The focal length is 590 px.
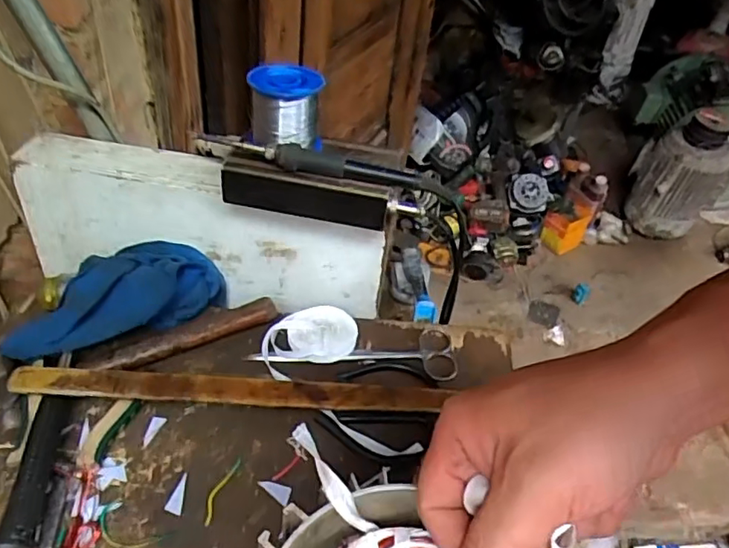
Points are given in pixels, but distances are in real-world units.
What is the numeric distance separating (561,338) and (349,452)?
3.926 ft

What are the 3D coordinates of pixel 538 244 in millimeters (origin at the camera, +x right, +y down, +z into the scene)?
(490, -83, 1655)

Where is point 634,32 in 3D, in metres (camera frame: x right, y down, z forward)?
(0.776, -0.692, 1.681)

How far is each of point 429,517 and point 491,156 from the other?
1.47 m

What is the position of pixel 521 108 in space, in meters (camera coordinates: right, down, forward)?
(0.444, -0.467, 1.655)

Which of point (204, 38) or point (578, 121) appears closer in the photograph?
point (204, 38)

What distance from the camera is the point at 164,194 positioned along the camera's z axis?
1.705ft

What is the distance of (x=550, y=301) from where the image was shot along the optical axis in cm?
159.4

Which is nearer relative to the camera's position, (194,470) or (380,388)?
(194,470)

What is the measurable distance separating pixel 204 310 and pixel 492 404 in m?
0.38

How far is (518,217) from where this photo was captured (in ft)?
5.34

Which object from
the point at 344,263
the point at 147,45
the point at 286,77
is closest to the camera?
the point at 286,77

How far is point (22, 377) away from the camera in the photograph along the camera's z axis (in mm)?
434

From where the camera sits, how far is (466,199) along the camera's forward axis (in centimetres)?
161.7

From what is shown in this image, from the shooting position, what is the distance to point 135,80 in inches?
26.74

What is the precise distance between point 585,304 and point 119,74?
131.9 cm

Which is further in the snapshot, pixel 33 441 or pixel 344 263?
pixel 344 263

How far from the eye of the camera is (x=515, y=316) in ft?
5.22

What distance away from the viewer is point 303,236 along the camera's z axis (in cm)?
54.8

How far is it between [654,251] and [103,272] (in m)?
1.59

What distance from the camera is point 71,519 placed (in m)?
0.41

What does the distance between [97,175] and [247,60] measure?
29.8 centimetres

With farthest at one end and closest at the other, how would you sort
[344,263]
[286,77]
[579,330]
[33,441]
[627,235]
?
1. [627,235]
2. [579,330]
3. [344,263]
4. [286,77]
5. [33,441]
